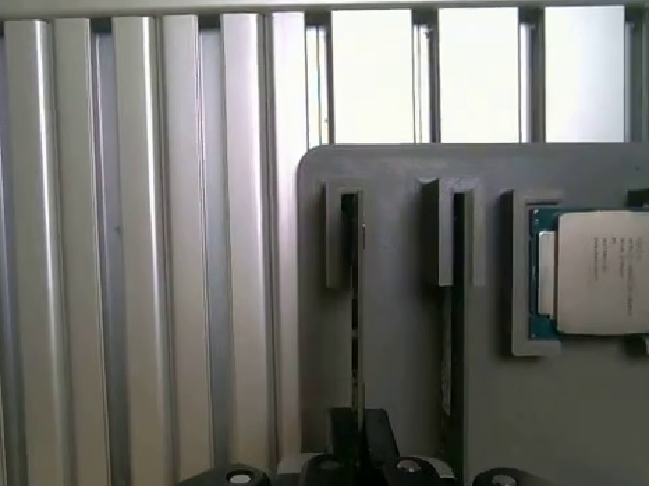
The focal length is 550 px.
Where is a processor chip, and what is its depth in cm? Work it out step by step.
Position in the image: (609, 276)
Edges: (608, 335), (610, 211)
Size in pixels = √((610 - 608)² + (335 - 211)²) = 124 px
Real size ≈ 4.2 cm
Distance = focal length · real size / size in pixels = 550 · 4.2 / 124 = 18.6 cm
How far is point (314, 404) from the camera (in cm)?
20.5
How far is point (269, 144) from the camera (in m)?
0.21
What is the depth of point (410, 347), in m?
0.20
